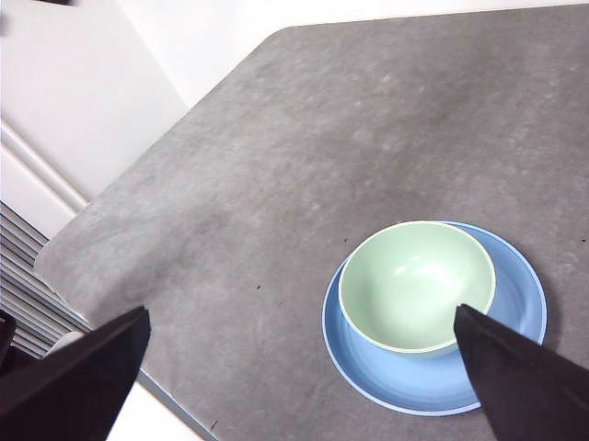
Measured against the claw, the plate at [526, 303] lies right.
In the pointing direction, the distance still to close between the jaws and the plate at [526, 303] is 20.9 centimeters.
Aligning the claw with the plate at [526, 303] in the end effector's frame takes 19.6 centimeters to the right and 12.9 centimeters down.
